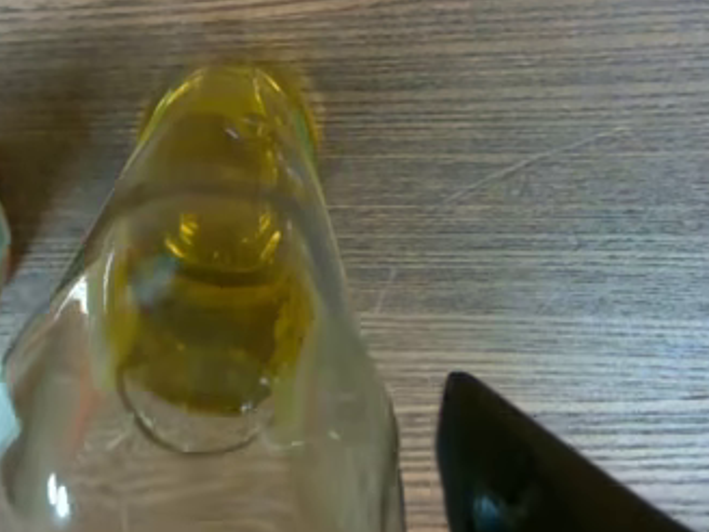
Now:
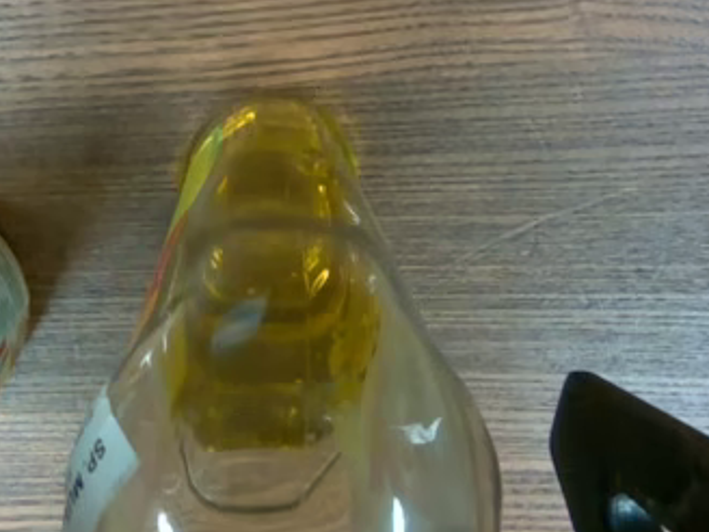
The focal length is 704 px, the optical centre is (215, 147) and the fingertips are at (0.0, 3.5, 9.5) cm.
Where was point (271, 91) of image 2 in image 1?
[256, 25]
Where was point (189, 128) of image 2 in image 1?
[172, 62]
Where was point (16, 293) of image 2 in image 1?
out of view
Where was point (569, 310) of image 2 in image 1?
[558, 251]
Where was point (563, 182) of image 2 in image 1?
[555, 120]
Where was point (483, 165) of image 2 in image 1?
[474, 102]
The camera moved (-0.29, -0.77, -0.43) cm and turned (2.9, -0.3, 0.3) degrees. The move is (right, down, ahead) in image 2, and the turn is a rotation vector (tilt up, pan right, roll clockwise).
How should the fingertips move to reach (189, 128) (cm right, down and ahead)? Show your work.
In image 1: (172, 62)
Lens distortion: small
With the camera's turn undone = (172, 62) rotated by (-2.9, 0.3, -0.3) degrees = (176, 98)
Parallax in y = 98 - 128 = -30 px
Pixels from centre = 98 - 147 = -49 px
Depth = (focal length × move down - pixels from centre × move ahead) / parallax = (704 × (-0.77) - (-49) × (-0.43)) / (-30) = (-542.08 - 21.07) / (-30) = -563.15 / (-30) = 18.8 cm
Right of the camera = (x - centre x) × depth / focal length = (189 - 215) × 18.8 / 704 = -0.7 cm
Down from the camera = (y - centre y) × depth / focal length = (128 - 147) × 18.8 / 704 = -0.5 cm
Offset = (right, down, depth) - fingertips = (-0.7, -0.5, 18.8) - (0.0, 3.5, 9.5) = (-0.7, -4.0, 9.3) cm
Between the fingers? no
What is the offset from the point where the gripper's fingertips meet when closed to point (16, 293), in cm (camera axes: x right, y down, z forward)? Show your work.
In image 1: out of view, so can't triangulate
Estimated depth ≈ 18.5 cm
Right of the camera = (x - centre x) × depth / focal length = (16 - 215) × 18.5 / 704 = -5.2 cm
Down from the camera = (y - centre y) × depth / focal length = (293 - 147) × 18.5 / 704 = 3.8 cm
Offset = (right, down, depth) - fingertips = (-5.2, 3.8, 18.5) - (0.0, 3.5, 9.5) = (-5.2, 0.3, 9.0) cm
Between the fingers? no
